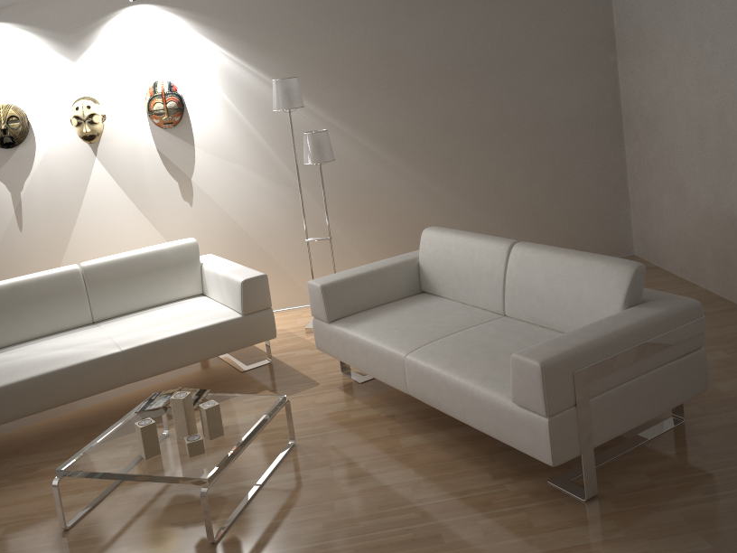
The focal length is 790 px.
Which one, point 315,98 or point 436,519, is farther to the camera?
point 315,98

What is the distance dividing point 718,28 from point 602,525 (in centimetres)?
293

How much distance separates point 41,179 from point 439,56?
2.92 meters

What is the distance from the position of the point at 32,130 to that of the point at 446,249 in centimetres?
304

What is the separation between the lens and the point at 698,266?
5174 millimetres

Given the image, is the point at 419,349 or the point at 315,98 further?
the point at 315,98

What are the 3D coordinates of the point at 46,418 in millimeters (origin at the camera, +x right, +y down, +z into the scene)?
(-1770, 774, 4438)

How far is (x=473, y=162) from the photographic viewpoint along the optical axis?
226 inches

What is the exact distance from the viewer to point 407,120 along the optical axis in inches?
221

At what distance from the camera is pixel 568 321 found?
3.55 metres

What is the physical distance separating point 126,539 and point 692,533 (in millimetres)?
2055

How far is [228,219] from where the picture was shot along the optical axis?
562 centimetres

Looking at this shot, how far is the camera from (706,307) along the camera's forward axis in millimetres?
4827

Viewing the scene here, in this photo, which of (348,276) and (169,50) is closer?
(348,276)

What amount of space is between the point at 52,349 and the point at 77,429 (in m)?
0.44

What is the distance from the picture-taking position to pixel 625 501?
304 centimetres

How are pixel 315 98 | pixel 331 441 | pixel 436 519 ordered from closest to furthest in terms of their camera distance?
1. pixel 436 519
2. pixel 331 441
3. pixel 315 98

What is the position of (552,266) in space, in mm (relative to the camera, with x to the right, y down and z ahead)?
(830, -52, 3629)

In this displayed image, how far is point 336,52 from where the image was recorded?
5425 mm

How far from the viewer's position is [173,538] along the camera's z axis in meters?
3.16

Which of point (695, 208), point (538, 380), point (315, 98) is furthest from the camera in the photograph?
point (315, 98)

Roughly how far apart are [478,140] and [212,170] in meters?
1.93

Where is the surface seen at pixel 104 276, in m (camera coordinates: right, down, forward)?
(-1.58, 0.00, 4.71)
